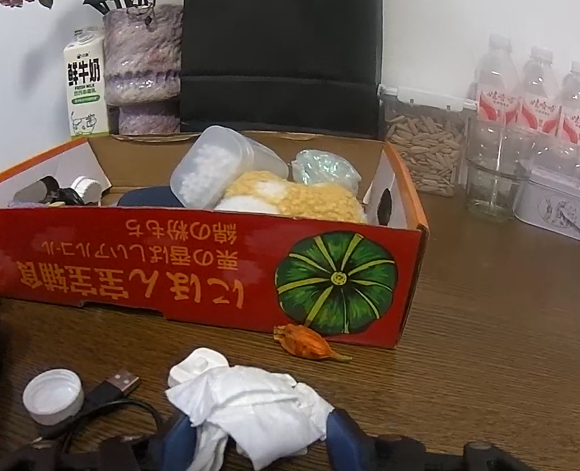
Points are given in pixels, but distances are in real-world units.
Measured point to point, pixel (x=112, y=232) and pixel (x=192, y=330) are 7.0cm apart.
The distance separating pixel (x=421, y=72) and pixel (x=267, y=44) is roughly 22.0cm.
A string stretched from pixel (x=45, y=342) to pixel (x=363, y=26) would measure 44.0cm.
